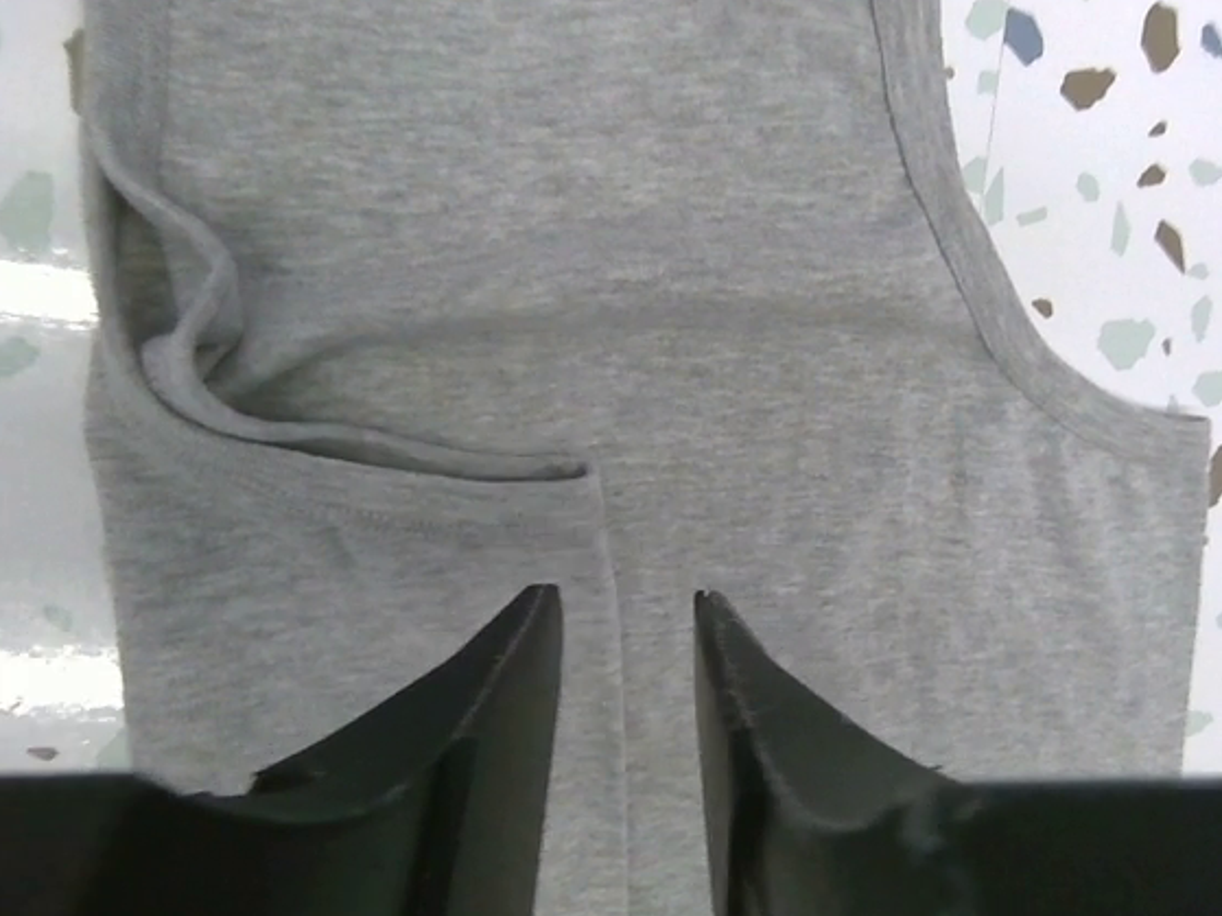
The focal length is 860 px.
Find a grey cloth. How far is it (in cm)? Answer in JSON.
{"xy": [562, 259], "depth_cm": 20.3}
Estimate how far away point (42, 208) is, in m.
0.170
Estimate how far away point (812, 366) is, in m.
0.228
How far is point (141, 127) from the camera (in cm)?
17.3
